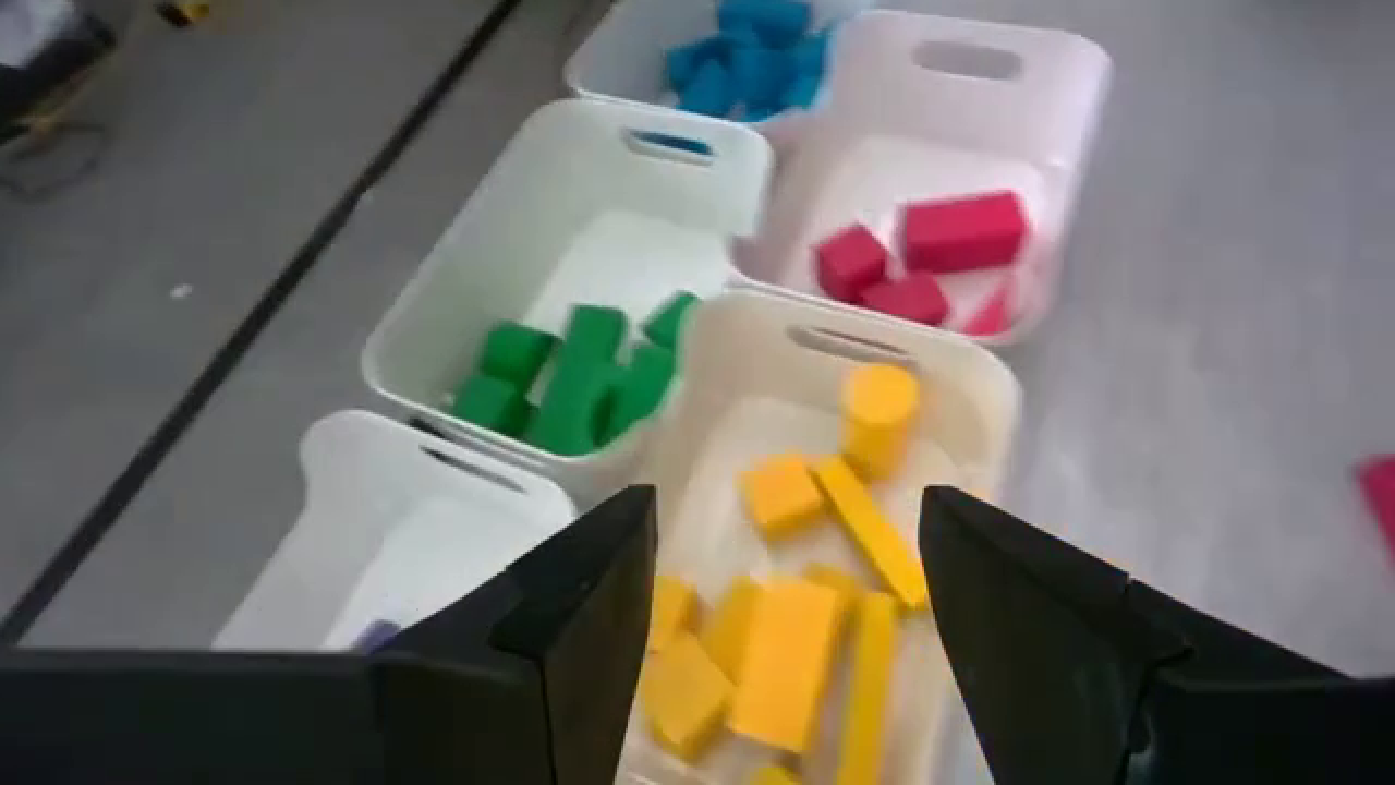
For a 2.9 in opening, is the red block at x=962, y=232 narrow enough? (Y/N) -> Y
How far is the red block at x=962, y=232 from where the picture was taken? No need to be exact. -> 14 in
